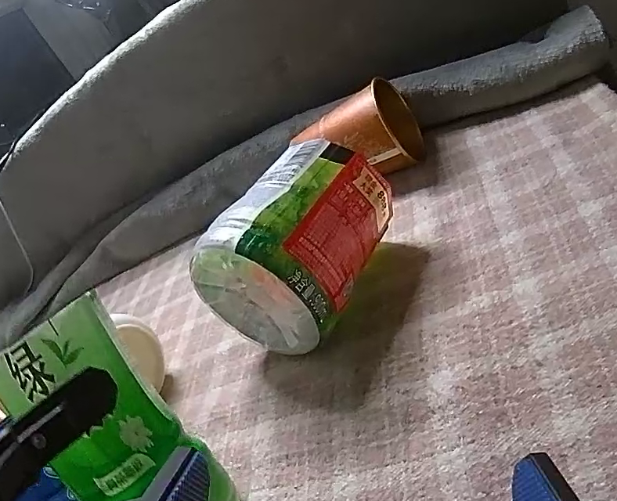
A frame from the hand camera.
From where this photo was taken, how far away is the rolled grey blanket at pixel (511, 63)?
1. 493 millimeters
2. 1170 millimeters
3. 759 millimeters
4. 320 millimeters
4
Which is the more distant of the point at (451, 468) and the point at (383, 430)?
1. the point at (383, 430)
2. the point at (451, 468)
1
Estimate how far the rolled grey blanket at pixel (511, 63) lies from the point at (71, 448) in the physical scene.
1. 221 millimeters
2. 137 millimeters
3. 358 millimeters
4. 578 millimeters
3
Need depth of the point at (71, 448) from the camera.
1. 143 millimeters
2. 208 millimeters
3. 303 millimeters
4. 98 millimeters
1
